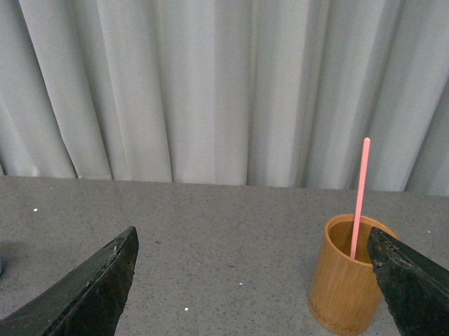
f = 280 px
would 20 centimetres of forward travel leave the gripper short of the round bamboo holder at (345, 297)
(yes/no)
No
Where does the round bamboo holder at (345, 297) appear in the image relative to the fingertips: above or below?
In the image, the round bamboo holder at (345, 297) is below the fingertips.
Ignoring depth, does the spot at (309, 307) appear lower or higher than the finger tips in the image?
The spot at (309, 307) is lower in the image.
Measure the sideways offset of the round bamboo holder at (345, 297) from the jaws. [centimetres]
To be in line with the round bamboo holder at (345, 297), the fingertips should slide 12.7 centimetres to the right.
